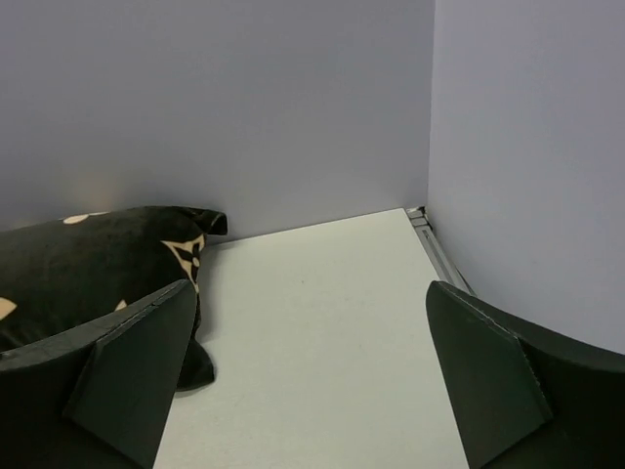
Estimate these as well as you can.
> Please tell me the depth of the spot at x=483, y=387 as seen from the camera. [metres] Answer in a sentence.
The camera is 0.099 metres from the spot at x=483, y=387.
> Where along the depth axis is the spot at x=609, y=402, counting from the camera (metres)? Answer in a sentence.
It's about 0.057 metres away.
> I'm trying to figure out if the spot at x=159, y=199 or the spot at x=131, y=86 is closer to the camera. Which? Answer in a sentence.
The nearer one is the spot at x=131, y=86.
